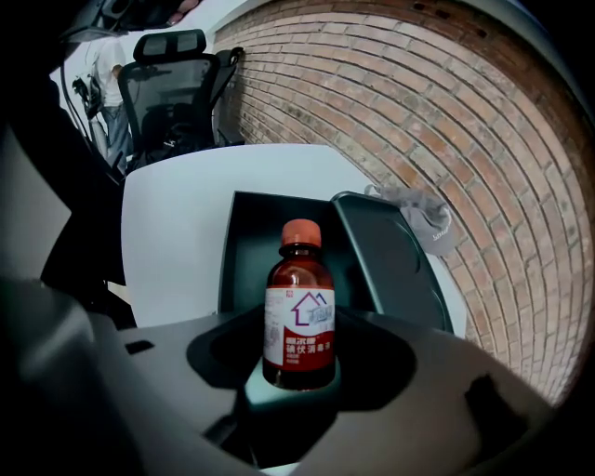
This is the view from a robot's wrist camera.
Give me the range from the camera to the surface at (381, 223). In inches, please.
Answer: 6.9 inches from the camera.
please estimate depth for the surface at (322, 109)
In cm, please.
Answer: Depth: 43.4 centimeters.
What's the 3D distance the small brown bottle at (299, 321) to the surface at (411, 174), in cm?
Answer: I'd say 48.1 centimeters.
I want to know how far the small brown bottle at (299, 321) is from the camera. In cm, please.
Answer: The small brown bottle at (299, 321) sits about 7.2 centimeters away.
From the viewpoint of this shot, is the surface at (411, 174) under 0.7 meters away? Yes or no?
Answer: Yes.
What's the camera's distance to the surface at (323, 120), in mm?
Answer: 456 millimeters.
